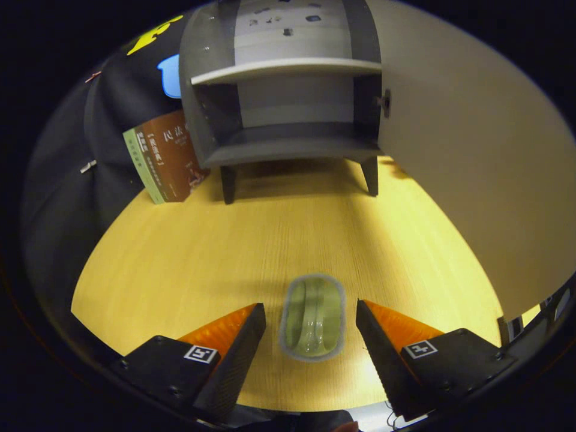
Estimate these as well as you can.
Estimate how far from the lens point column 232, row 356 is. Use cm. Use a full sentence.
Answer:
The distance from the camera to point column 232, row 356 is 7.1 centimetres.
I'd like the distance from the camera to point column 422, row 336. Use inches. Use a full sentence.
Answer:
Relative to the camera, point column 422, row 336 sits at a depth of 2.7 inches.
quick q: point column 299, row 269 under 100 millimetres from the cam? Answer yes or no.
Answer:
No
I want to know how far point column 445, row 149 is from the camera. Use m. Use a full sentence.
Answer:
The distance from the camera to point column 445, row 149 is 0.127 metres.
